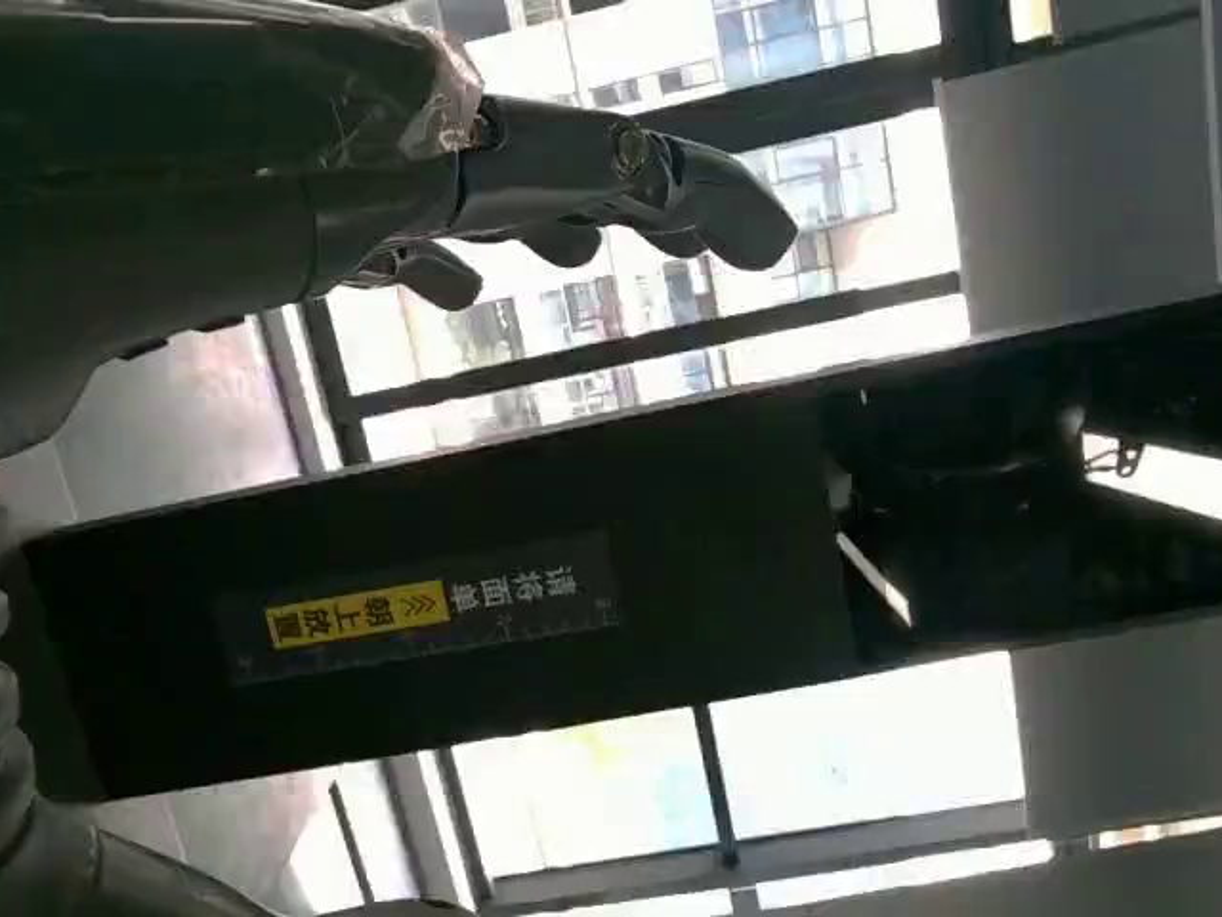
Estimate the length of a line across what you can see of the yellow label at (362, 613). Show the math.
True size: about 9.2 cm
Edges: (267, 629), (446, 600)
Size in the image = sqrt((446 - 267)^2 + (629 - 600)^2) = 181 px
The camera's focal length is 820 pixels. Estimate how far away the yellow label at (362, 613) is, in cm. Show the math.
Depth = focal length * true size / size in the image = 820 * 9.2 / 181 = 41.7 cm
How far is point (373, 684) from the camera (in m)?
0.404
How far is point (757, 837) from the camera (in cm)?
264.0
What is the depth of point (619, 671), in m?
0.392
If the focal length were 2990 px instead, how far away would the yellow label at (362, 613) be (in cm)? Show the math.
Depth = focal length * true size / size in the image = 2990 * 9.2 / 181 = 152.0 cm
